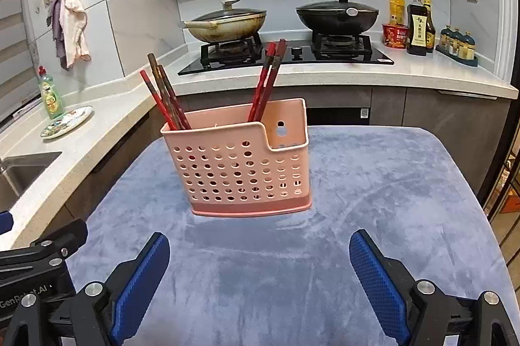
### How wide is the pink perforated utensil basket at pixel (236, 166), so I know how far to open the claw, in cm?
17.7 centimeters

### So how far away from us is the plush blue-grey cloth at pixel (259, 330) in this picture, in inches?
9.2 inches

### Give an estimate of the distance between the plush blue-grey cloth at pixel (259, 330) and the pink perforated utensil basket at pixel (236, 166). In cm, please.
19.9 centimeters

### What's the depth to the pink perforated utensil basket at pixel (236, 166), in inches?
12.9 inches

